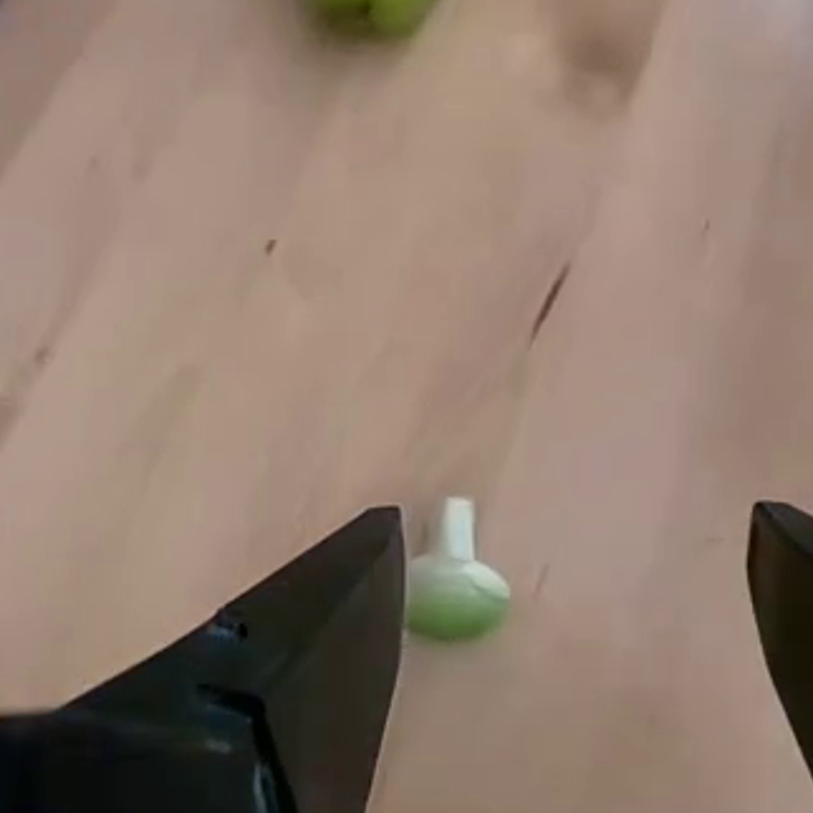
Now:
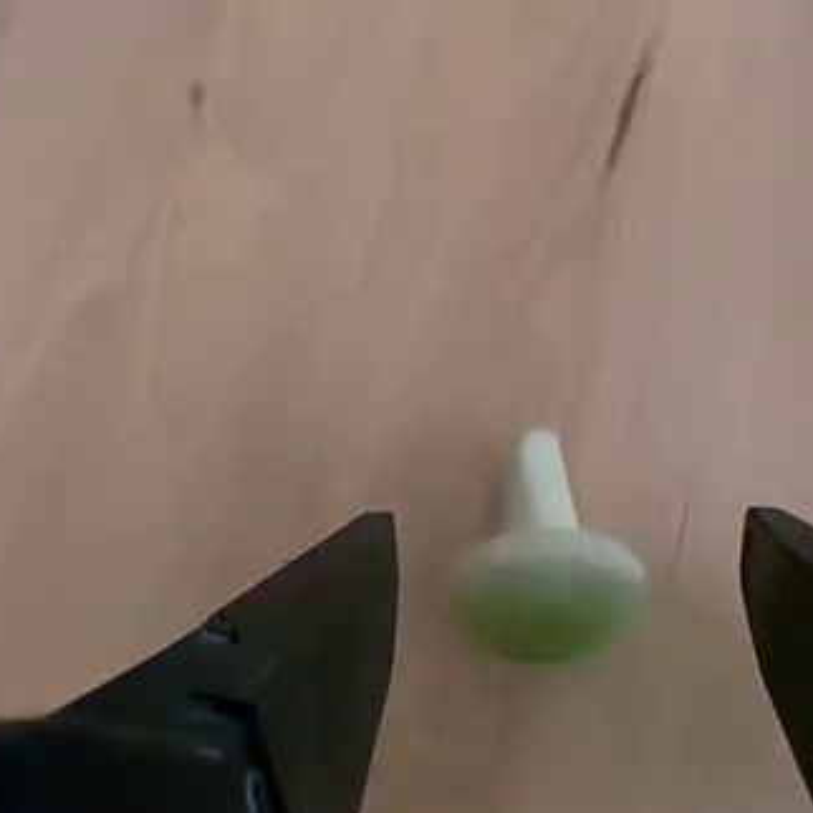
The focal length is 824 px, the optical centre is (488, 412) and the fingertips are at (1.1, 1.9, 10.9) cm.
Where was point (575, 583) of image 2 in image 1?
[468, 593]
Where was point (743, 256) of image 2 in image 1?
[610, 405]
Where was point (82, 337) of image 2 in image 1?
[171, 400]
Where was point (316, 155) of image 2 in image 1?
[344, 300]
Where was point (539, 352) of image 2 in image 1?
[468, 450]
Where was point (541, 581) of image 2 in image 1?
[446, 589]
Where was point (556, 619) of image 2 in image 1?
[453, 614]
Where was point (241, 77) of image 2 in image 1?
[303, 238]
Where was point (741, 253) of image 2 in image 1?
[608, 403]
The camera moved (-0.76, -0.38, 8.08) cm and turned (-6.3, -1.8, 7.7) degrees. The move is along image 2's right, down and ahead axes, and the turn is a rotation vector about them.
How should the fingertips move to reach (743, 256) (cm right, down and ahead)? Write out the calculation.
Same point in image 1: (610, 405)
Lens distortion: small
With the camera's turn undone = (610, 405) rotated by (6.3, 1.8, -7.7) degrees = (629, 296)
Disparity in x = 629 − 743 = -114 px
Pixels from centre = 629 − 488 = 141 px
Depth = (focal length × move right − pixels from centre × move ahead) / disparity = (824 × (-0.76) − 141 × 8.08) / (-114) = (-626.24 − 1139.28) / (-114) = -1765.52 / (-114) = 15.5 cm
Right of the camera = (x − centre x) × depth / focal length = (743 − 488) × 15.5 / 824 = 4.8 cm
Down from the camera = (y − centre y) × depth / focal length = (256 − 412) × 15.5 / 824 = -2.9 cm
From the fingertips = (right, down, depth) − fingertips = (4.8, -2.9, 15.5) − (1.1, 1.9, 10.9) = (3.7, -4.8, 4.6) cm
Between the fingers? no
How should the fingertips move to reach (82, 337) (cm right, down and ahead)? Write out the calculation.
Same point in image 1: (171, 400)
Lens distortion: small
With the camera's turn undone = (171, 400) rotated by (6.3, 1.8, -7.7) degrees = (194, 351)
Disparity in x = 194 − 82 = 112 px
Pixels from centre = 194 − 488 = -294 px
Depth = (focal length × move right − pixels from centre × move ahead) / disparity = (824 × (-0.76) − (-294) × 8.08) / 112 = (-626.24 − (-2375.52)) / 112 = 1749.28 / 112 = 15.6 cm
Right of the camera = (x − centre x) × depth / focal length = (82 − 488) × 15.6 / 824 = -7.7 cm
Down from the camera = (y − centre y) × depth / focal length = (337 − 412) × 15.6 / 824 = -1.4 cm
From the fingertips = (right, down, depth) − fingertips = (-7.7, -1.4, 15.6) − (1.1, 1.9, 10.9) = (-8.8, -3.3, 4.7) cm
Between the fingers? no
